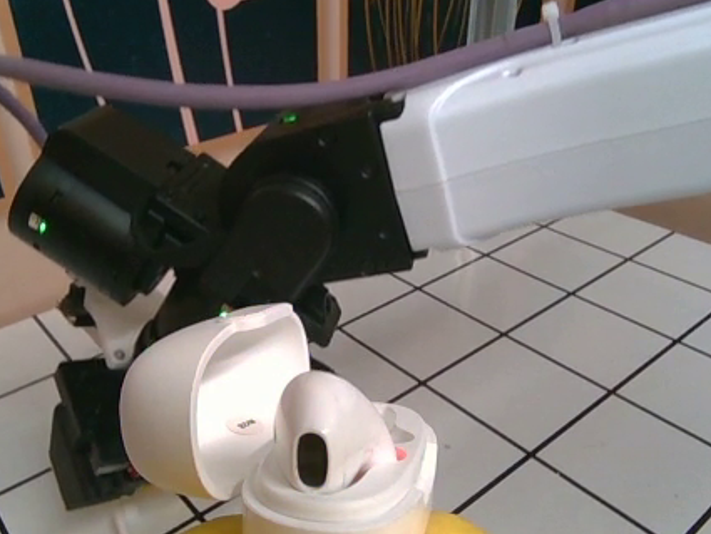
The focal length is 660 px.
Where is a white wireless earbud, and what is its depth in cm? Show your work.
Location: (333, 434)
Endpoints: (296, 379), (353, 481)
Apparent size = sqrt((353 - 296)**2 + (481 - 379)**2) = 117 px
Real size ~ 1.4 cm
Depth = focal length * real size / apparent size = 660 * 1.4 / 117 = 7.9 cm
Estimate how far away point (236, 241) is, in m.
0.231
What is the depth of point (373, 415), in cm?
8.2
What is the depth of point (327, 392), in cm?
7.6
